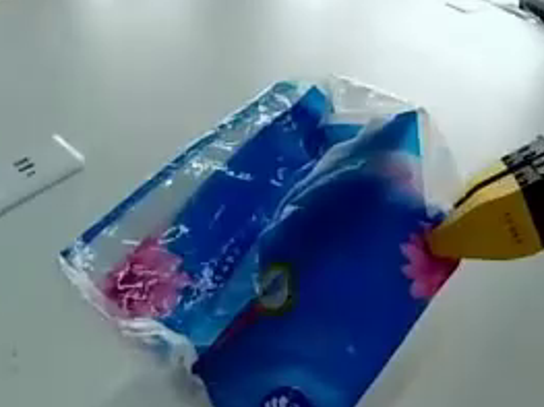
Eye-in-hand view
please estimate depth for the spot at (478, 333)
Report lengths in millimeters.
It's 234 millimeters away.
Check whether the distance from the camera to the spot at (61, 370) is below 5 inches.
no
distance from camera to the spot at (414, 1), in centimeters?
About 82.1 centimeters.
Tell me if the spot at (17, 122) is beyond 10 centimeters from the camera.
yes
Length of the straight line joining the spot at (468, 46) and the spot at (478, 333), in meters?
Approximately 0.571 meters.
